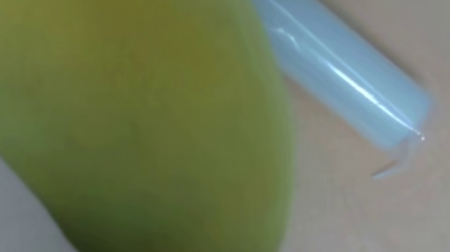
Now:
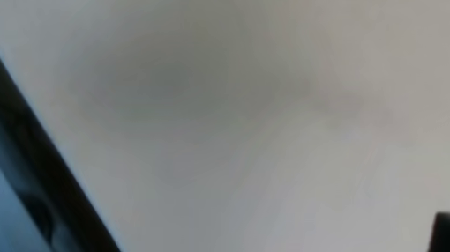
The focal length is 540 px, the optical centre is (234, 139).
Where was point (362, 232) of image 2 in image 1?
out of view
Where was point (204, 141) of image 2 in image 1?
out of view
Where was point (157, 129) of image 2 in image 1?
out of view
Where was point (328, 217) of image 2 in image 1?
out of view
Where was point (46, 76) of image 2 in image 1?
out of view
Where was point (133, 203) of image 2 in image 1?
out of view
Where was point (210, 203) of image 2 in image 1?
out of view
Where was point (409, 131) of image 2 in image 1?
out of view
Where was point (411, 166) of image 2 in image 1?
out of view
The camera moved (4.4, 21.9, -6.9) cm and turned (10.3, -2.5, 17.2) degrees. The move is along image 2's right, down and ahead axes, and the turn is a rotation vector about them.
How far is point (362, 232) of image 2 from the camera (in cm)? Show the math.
Match in image 1: out of view, so can't triangulate
Estimated depth ≈ 38.8 cm
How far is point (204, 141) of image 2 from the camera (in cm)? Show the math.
Match in image 1: out of view, so can't triangulate
Estimated depth ≈ 39.5 cm
